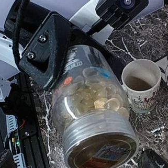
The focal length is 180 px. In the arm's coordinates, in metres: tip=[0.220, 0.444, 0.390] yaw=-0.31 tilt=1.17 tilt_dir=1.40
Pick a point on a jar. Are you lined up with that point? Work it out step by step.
Jar: pixel (92, 122)
Going straight down, the gripper lands at: (77, 160)
Offset right in the image ≈ 0.015 m
Offset up in the image ≈ 0.012 m
Image right, in the arm's axes = (cos(yaw), sin(yaw)) = (cos(-0.31), sin(-0.31)) = (0.952, -0.305)
Image up, in the arm's axes = (-sin(yaw), cos(yaw)) = (0.305, 0.952)
Move = offset right × image right + offset up × image up = 0.015 × (0.952, -0.305) + 0.012 × (0.305, 0.952) = (0.018, 0.007) m
Target = tip + move = (0.220, 0.444) + (0.018, 0.007) = (0.238, 0.451) m
Distance to move = √(0.018² + 0.007²) = 0.019 m
Lined up (within 0.02 m)? 0.019 < 0.02, so yes
